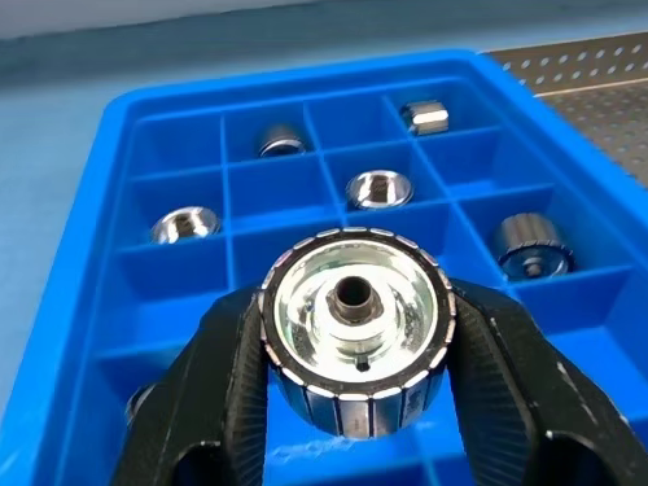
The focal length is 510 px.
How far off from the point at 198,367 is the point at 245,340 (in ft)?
0.033

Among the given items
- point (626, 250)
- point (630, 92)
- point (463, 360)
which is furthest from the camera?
point (630, 92)

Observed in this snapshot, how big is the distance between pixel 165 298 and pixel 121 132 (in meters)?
0.096

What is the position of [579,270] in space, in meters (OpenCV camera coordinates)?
(0.117, 0.012, 0.237)

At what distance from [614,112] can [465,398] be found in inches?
15.63

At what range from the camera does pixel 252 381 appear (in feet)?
0.259

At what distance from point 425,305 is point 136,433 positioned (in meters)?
0.053

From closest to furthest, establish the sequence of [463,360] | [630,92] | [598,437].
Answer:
[598,437] → [463,360] → [630,92]

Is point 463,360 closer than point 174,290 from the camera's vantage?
Yes

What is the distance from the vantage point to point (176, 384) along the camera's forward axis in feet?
0.231

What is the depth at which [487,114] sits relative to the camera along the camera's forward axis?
306 millimetres

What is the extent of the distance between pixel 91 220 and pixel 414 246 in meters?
0.160

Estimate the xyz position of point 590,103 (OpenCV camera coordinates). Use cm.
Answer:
(21.6, -11.4, 41.3)

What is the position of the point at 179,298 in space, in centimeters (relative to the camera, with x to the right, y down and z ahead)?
(-7.0, 2.7, 24.5)

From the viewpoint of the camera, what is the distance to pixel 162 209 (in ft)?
0.920

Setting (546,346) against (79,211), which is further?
(79,211)

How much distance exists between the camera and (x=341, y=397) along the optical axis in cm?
8.2

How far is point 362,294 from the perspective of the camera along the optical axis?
0.315ft

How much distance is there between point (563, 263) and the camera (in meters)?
0.232

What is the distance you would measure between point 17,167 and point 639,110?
19.44 inches

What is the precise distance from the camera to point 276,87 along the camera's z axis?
307 mm

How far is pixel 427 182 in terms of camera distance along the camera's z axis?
0.272 meters

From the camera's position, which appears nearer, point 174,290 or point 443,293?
point 443,293
